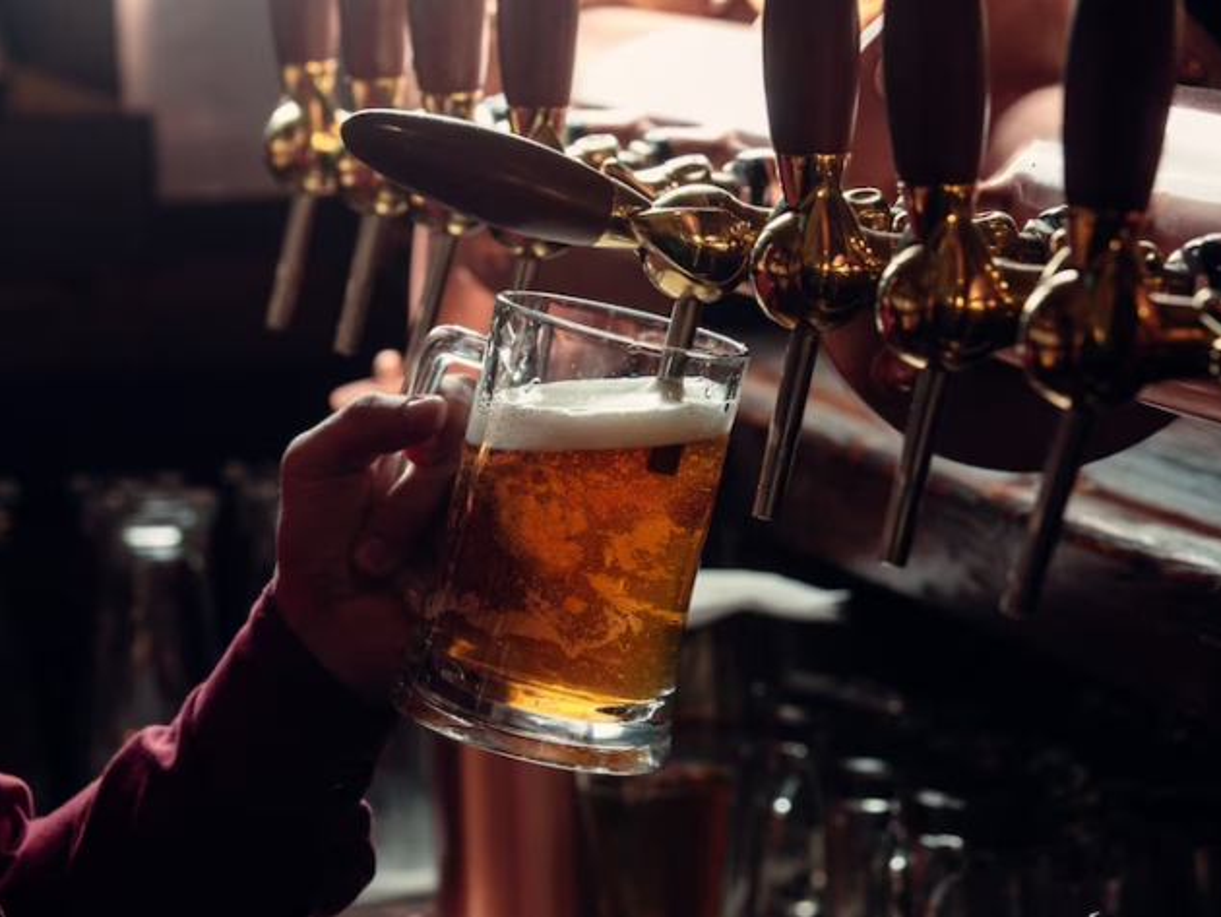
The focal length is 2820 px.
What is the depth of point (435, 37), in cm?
107.3
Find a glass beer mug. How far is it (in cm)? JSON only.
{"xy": [572, 530], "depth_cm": 92.3}
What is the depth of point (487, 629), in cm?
94.6
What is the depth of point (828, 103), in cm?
83.5
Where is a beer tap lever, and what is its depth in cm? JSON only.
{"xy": [563, 200], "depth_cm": 87.3}
